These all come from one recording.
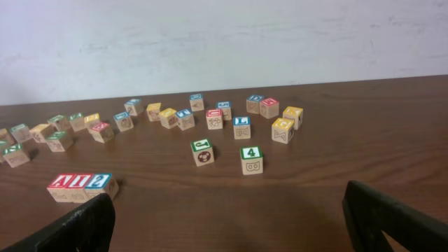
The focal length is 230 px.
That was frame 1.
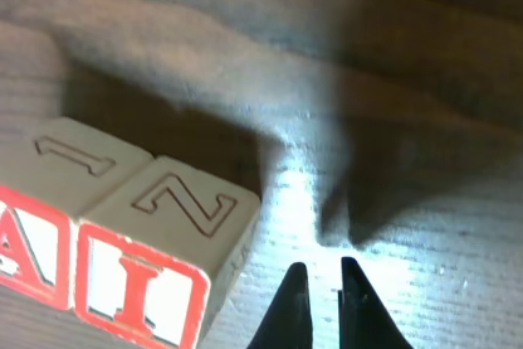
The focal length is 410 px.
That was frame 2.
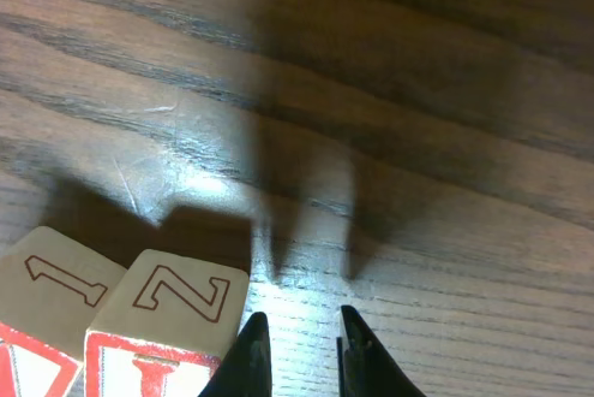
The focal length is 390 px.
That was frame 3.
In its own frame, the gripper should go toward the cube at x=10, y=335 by 6.1 centimetres left and 1.0 centimetres up.
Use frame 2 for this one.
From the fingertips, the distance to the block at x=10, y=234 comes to 6.7 centimetres.
